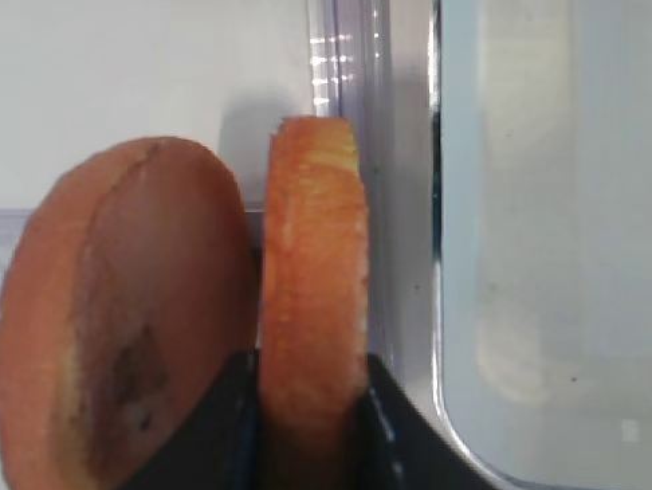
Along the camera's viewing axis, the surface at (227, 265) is 16 cm out.
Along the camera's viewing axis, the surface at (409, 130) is 18 cm out.
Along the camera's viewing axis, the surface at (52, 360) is 11 cm out.
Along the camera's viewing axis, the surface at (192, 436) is 9 cm out.
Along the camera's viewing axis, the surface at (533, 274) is 18 cm out.
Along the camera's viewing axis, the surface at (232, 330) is 17 cm out.
